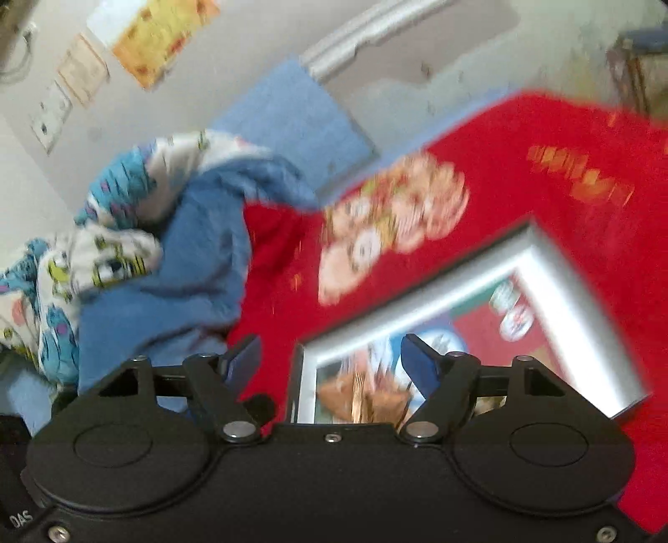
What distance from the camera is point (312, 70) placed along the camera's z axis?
2.574 feet

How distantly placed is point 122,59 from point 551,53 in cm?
146.6

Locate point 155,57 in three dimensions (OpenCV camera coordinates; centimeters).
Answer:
(-57.1, -66.8, 72.6)

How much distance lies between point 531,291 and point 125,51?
1244mm

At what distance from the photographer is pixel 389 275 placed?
43.0 cm

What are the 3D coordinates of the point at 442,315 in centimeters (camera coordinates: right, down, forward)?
(11.5, 5.4, 30.7)

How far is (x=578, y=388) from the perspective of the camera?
0.16 metres

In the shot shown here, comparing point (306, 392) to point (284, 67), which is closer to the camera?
point (306, 392)

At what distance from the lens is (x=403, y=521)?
3.3 centimetres

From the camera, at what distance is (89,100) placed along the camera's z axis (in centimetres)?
77.0

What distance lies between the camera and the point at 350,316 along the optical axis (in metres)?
0.36

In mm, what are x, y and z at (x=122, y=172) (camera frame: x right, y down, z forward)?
(-470, -204, 566)

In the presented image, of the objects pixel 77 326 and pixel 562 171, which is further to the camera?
pixel 77 326

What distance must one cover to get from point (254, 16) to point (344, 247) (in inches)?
29.86

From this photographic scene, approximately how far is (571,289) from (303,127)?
843 mm

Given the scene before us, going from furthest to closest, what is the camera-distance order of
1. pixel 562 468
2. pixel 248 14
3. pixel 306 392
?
pixel 248 14
pixel 306 392
pixel 562 468

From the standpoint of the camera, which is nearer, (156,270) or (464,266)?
(464,266)

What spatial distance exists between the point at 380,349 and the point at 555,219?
24.7 centimetres

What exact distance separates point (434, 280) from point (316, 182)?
72.3 centimetres

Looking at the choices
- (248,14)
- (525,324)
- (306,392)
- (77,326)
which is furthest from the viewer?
(248,14)

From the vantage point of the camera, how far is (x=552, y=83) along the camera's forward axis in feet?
2.42

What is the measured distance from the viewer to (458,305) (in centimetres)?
30.1

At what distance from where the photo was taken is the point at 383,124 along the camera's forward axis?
34.20 inches
